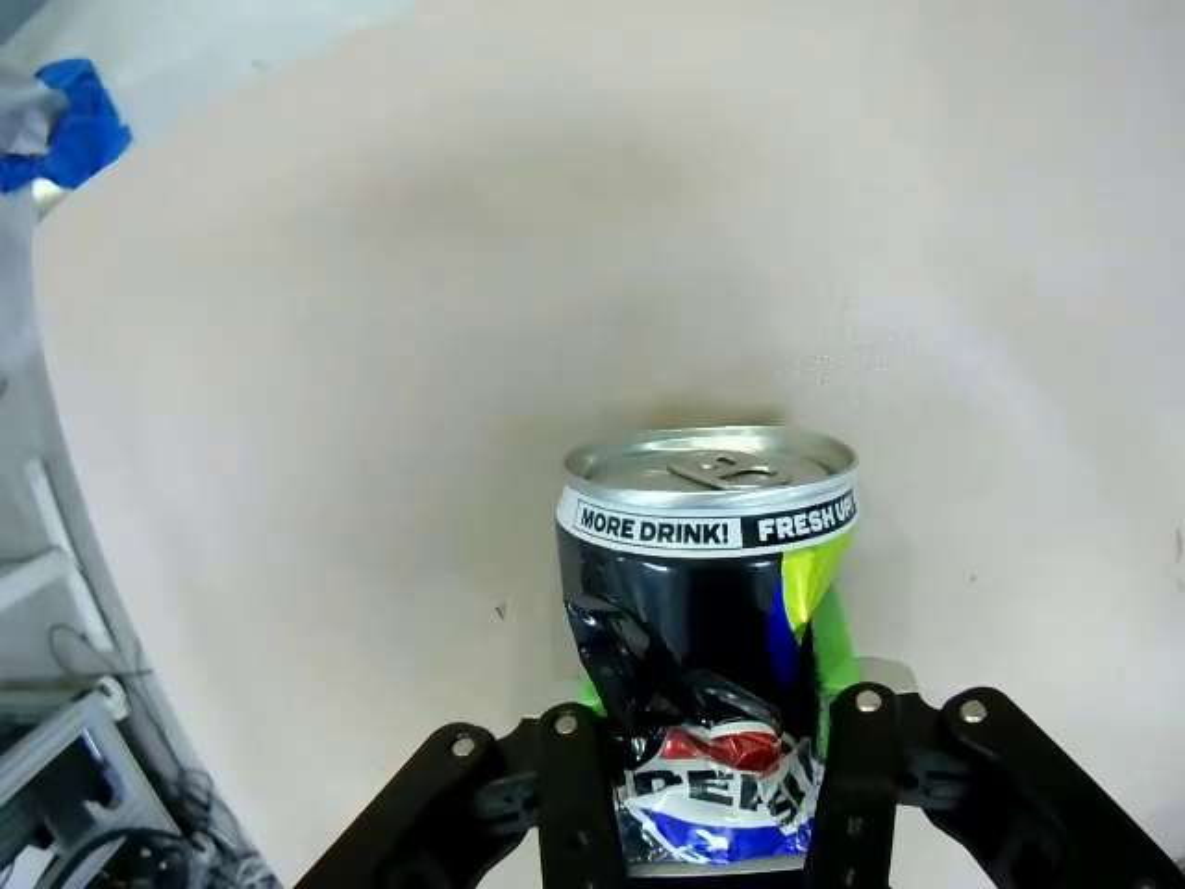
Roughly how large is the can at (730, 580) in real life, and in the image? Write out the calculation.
Real size ≈ 4.5 cm
Edge pixels: (561, 579), (829, 581)
Apparent size = √((829 - 561)² + (581 - 579)²) = 268 px
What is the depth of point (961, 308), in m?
0.13
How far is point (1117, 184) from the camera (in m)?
0.12
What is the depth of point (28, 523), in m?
1.18
